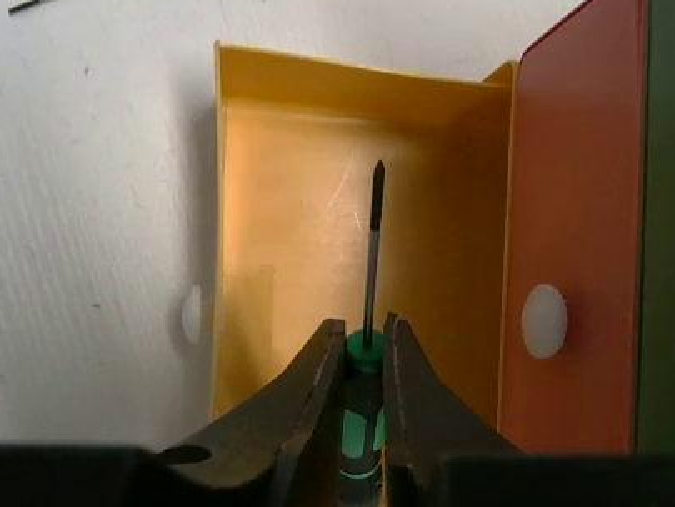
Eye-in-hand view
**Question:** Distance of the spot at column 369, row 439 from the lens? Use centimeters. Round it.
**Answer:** 14

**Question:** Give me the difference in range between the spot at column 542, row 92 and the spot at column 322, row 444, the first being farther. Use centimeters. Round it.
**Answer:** 11

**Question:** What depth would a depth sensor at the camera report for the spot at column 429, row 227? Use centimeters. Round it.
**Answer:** 29

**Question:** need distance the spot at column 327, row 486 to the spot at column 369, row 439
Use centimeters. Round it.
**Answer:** 3

